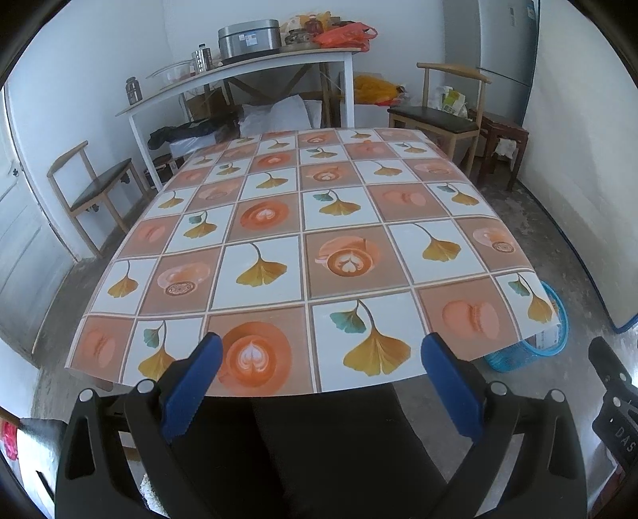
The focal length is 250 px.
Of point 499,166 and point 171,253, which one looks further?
point 499,166

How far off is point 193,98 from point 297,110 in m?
0.836

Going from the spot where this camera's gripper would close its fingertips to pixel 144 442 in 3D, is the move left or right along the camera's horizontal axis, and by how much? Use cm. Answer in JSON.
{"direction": "left", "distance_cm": 4.6}

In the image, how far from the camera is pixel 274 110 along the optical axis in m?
1.221

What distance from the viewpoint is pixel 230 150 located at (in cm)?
53.0

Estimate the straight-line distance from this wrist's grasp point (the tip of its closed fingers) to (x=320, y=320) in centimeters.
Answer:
7.2

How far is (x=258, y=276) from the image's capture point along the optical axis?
24.3 cm

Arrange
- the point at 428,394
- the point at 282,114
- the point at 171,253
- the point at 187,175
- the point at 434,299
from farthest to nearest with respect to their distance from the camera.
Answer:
the point at 282,114
the point at 428,394
the point at 187,175
the point at 171,253
the point at 434,299

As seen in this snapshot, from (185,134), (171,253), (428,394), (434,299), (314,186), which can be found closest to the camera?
(434,299)

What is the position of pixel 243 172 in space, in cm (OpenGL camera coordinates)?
(-14.3, 18.0, -42.1)

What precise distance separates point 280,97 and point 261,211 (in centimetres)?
159.4

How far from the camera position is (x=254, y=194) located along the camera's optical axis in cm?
35.5

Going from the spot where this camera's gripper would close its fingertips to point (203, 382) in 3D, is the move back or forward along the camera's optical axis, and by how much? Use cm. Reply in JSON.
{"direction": "back", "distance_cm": 4.3}

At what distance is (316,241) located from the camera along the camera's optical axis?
0.885 feet

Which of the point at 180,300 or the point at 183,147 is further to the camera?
the point at 183,147

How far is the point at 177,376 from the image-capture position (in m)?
0.073

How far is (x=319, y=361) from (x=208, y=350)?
104mm

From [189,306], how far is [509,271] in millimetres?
347

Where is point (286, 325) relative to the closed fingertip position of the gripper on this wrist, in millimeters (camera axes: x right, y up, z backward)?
(-27, -13, -72)

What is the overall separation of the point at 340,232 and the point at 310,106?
4.572 ft

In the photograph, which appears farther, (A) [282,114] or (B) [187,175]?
(A) [282,114]

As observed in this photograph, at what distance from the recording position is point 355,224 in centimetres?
28.5

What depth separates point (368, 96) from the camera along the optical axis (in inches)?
58.25

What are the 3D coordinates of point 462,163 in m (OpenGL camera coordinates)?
(0.852, 0.625, -1.181)

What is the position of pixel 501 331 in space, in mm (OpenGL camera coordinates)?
(166, -57, -173)

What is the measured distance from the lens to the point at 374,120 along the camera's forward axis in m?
1.504

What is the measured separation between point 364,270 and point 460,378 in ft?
0.555
